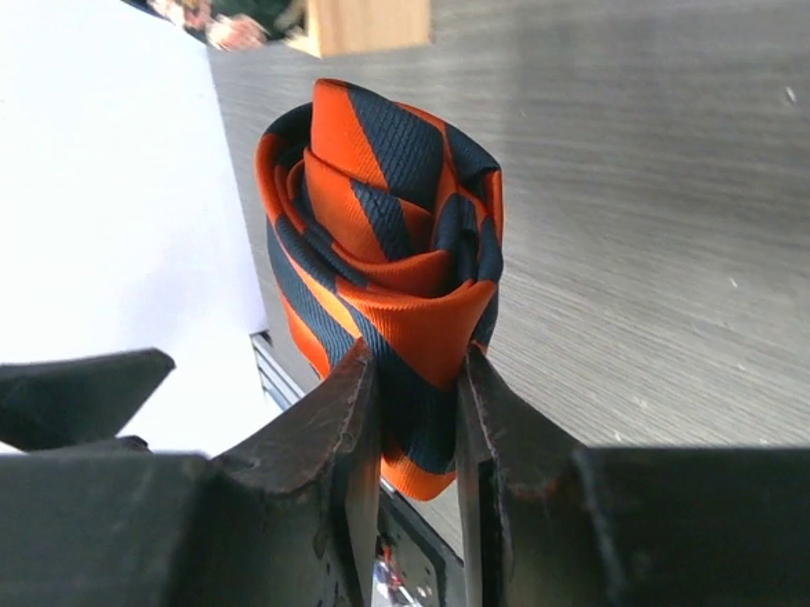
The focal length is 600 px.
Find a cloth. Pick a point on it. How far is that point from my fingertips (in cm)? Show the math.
Where the fingertips would meet: at (419, 356), depth: about 14.9 cm
Cloth: at (380, 180), depth: about 12.8 cm
Forward = object depth - fingertip depth = 12.8 - 14.9 = -2.1 cm
Right of the fingertips: about -0.8 cm
Down from the fingertips: about -4.0 cm
Total distance = sqrt(forward^2 + right^2 + down^2) = sqrt((-2.1)^2 + (-0.8)^2 + (-4.0)^2) = 4.6 cm
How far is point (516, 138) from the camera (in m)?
0.227
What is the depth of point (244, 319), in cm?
72.0
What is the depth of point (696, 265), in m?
0.177
